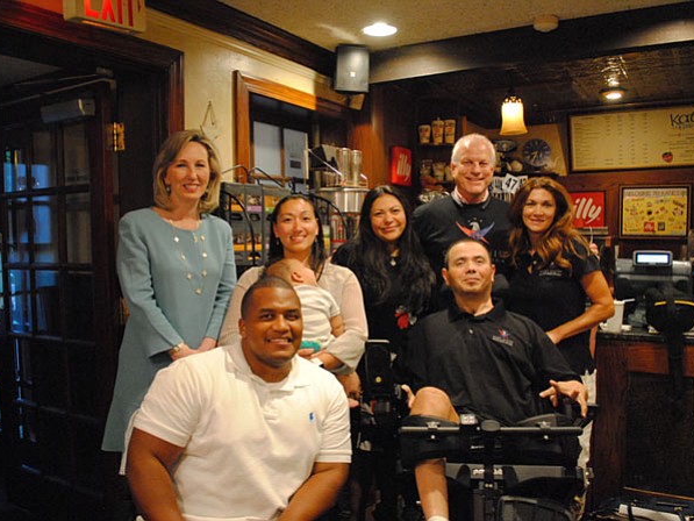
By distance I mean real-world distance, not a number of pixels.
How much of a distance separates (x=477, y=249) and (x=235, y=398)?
111cm

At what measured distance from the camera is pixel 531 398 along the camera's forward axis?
2421 millimetres

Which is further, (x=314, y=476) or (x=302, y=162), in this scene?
(x=302, y=162)

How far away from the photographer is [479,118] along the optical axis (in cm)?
687

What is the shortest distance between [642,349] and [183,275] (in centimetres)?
216

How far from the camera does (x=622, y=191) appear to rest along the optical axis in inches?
261

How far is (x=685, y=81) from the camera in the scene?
5641 mm

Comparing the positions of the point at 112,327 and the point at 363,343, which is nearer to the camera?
the point at 363,343

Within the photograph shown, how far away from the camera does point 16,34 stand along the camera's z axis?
2.48 metres

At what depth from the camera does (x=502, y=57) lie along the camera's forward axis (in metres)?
3.95

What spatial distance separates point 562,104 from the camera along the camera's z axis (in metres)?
6.51

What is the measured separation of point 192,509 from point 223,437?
20cm

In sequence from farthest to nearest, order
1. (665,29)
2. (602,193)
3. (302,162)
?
1. (602,193)
2. (302,162)
3. (665,29)

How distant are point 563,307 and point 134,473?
1767mm

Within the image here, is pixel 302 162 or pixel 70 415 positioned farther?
pixel 302 162

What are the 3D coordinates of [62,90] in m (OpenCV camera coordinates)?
(-1.31, -0.78, 3.07)

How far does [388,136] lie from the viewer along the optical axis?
15.6 feet

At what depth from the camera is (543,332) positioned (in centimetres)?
251

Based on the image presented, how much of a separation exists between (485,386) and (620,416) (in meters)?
1.19

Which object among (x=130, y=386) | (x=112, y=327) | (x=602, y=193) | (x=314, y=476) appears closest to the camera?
(x=314, y=476)

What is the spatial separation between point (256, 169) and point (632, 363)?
2115 millimetres

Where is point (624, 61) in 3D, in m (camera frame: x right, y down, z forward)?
(1.97, -1.42, 4.82)

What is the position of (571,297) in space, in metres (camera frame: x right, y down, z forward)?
(0.90, 0.15, 2.72)
